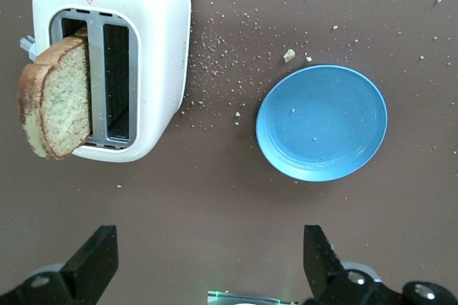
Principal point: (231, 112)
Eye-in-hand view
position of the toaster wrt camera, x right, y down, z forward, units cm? (-7.0, -9.8, 30.6)
